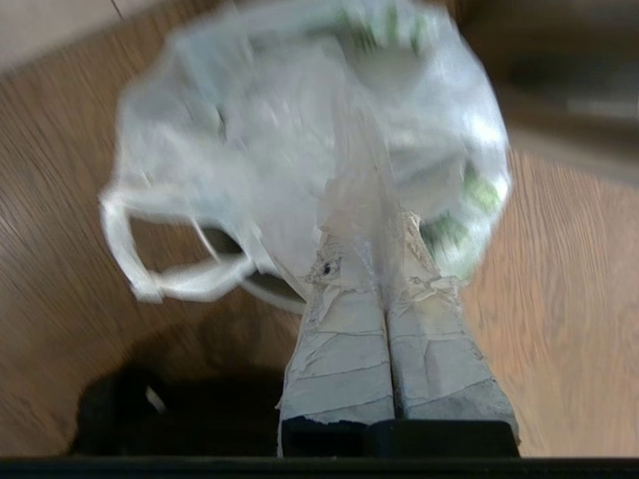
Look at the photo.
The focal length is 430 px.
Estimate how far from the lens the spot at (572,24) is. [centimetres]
35.9 centimetres

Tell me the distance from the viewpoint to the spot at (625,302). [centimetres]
76.8 centimetres

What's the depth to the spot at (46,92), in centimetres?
53.0 centimetres

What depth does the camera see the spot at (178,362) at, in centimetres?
67.9 centimetres

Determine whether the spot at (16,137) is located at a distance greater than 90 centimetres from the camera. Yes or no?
No

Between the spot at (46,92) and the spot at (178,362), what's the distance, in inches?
16.3 inches

